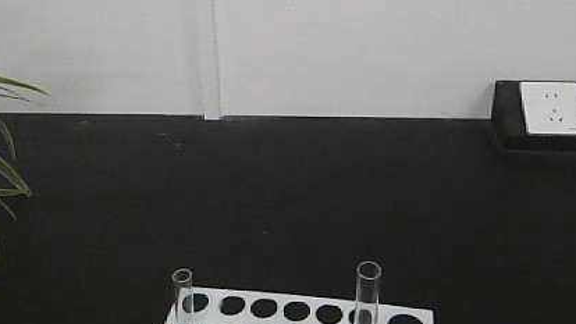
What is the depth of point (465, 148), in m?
1.00
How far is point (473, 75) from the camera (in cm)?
103.2
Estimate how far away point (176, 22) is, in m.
1.01
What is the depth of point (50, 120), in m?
1.09
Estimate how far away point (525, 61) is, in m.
1.02
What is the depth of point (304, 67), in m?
1.04
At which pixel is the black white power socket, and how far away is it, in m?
(529, 116), 0.987 m
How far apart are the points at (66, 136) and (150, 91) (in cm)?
14.4
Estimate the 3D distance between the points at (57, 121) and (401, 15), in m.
0.56
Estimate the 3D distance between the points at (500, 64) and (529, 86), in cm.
5.3
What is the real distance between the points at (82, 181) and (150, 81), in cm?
19.3
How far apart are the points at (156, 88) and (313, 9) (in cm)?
27.6
